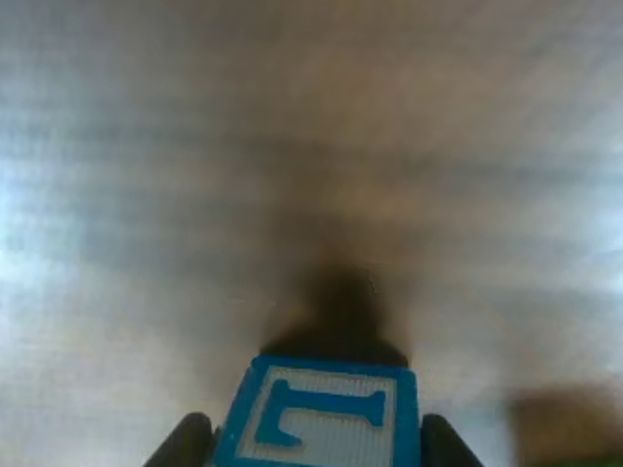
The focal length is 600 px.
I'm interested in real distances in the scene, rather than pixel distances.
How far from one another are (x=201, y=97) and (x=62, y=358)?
68 millimetres

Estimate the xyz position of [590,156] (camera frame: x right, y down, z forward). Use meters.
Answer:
(0.038, -0.010, 0.081)

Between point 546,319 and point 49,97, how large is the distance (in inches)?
3.31

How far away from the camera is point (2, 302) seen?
11.4 centimetres

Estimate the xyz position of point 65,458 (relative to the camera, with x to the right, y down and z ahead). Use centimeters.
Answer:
(-5.8, 5.3, 14.2)

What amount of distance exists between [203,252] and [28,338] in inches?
1.80

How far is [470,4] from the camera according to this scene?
0.234ft

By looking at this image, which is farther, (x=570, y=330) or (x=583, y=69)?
(x=570, y=330)

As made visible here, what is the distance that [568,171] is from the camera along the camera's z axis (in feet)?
0.270

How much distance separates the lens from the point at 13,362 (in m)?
0.123

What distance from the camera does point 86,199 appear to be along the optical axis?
0.316ft

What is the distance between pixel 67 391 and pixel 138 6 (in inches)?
3.35

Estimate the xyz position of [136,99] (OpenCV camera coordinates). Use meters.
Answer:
(-0.025, -0.019, 0.085)

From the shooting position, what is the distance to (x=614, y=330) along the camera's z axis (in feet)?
0.320

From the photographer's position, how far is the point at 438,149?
0.083 metres

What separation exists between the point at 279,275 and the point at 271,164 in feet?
0.068

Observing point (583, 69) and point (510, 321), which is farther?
point (510, 321)

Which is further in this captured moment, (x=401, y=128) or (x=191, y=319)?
(x=191, y=319)

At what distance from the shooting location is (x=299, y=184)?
0.089 metres

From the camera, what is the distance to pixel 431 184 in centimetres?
8.6
